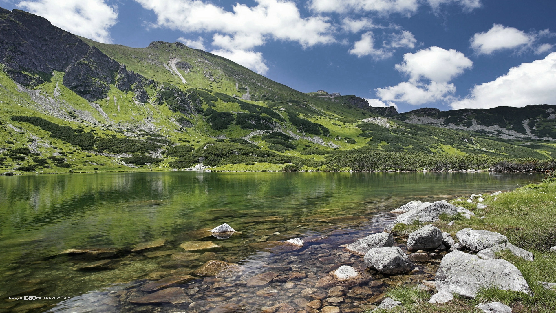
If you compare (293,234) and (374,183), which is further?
(374,183)

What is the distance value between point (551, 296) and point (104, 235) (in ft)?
69.1

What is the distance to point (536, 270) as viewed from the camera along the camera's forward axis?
24.5 ft

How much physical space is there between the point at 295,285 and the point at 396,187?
4597 centimetres

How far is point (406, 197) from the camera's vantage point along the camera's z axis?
3456 cm

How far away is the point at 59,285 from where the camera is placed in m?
9.66

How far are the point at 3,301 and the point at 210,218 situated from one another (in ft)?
46.2

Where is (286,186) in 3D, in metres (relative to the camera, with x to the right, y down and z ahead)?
(1.70, 6.22, 51.72)

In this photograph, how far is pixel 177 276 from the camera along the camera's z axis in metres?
10.2

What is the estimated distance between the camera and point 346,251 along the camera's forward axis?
13008mm

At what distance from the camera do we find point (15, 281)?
992cm

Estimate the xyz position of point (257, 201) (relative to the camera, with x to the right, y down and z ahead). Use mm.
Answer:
(-2672, 5768, 32031)

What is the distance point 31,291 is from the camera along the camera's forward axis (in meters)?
9.20

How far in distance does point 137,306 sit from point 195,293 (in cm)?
176

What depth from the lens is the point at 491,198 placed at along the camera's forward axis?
71.1 feet

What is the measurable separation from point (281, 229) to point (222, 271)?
7.79 metres

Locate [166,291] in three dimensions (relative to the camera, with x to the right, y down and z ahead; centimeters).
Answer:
(-396, 481, 896)

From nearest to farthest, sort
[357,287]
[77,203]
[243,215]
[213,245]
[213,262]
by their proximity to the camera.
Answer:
[357,287] < [213,262] < [213,245] < [243,215] < [77,203]

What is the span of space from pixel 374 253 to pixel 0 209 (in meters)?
37.1

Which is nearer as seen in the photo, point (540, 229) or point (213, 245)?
point (540, 229)

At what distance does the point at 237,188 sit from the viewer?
48469 mm

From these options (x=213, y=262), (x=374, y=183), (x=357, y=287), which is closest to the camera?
(x=357, y=287)

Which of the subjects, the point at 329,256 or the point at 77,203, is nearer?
the point at 329,256
